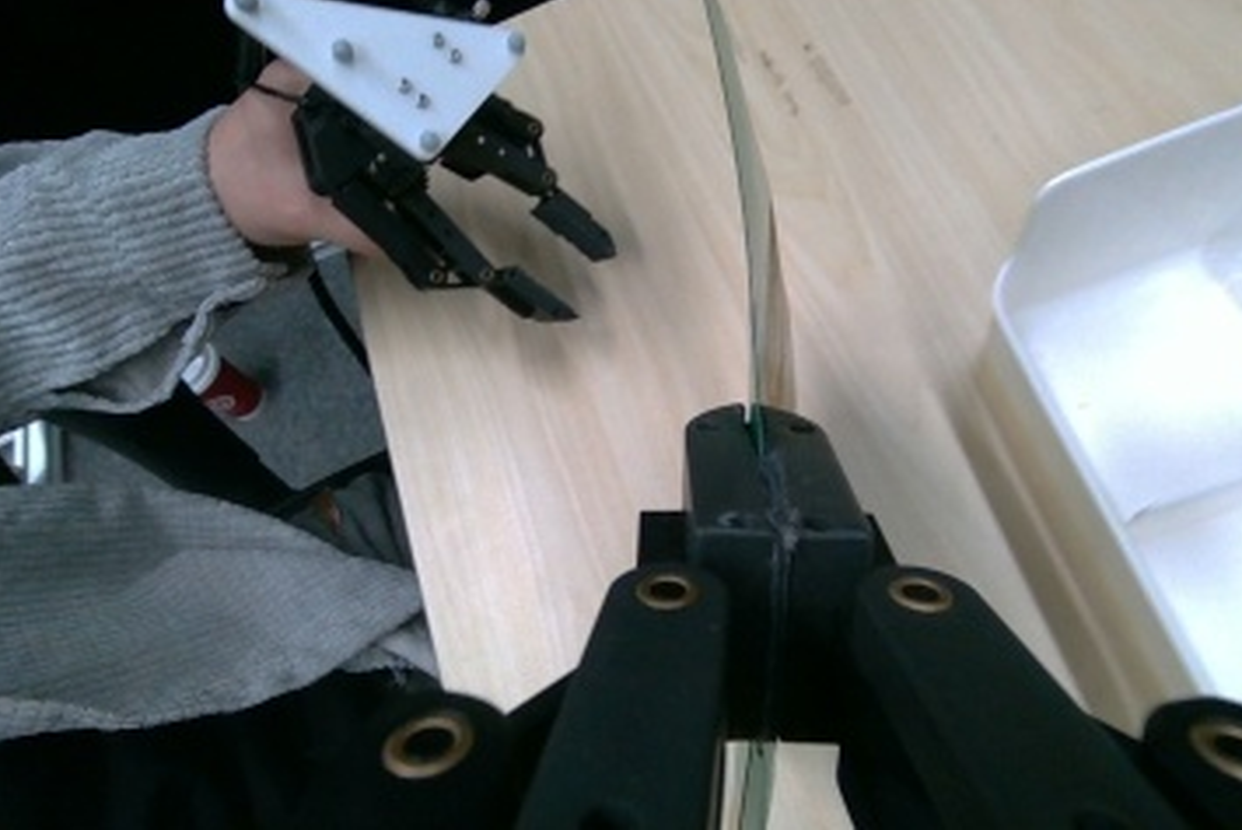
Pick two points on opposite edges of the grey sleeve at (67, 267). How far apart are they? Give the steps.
Actual size ≈ 13.4 cm
Edges: (24, 143), (117, 407)
Apparent size = sqrt((117 - 24)^2 + (407 - 143)^2) = 280 px
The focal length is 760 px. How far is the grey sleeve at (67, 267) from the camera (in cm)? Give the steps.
Distance = focal length * actual size / apparent size = 760 * 13.4 / 280 = 36.4 cm
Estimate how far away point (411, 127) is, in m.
0.261
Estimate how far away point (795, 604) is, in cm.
8.2
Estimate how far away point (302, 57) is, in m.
0.239
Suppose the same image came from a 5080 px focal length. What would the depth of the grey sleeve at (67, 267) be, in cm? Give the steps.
Distance = focal length * actual size / apparent size = 5080 * 13.4 / 280 = 243.1 cm
